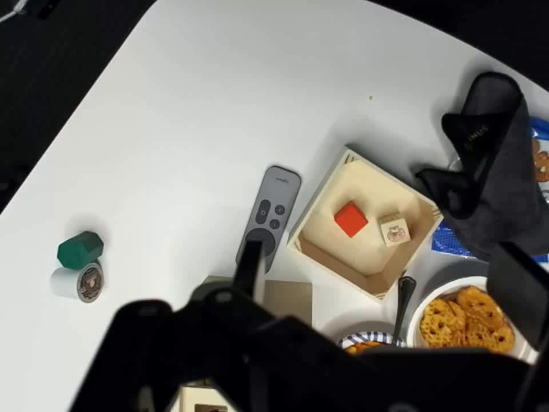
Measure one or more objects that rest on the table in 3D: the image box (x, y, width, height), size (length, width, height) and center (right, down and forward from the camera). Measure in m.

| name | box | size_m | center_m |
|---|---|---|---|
| green hexagonal block | [57, 231, 47, 39] | [0.038, 0.035, 0.037] | [-0.240, 0.054, 0.538] |
| wooden tray | [288, 148, 154, 152] | [0.136, 0.136, 0.028] | [0.106, 0.025, 0.497] |
| white coffee pod | [50, 262, 55, 41] | [0.048, 0.045, 0.043] | [-0.250, 0.097, 0.546] |

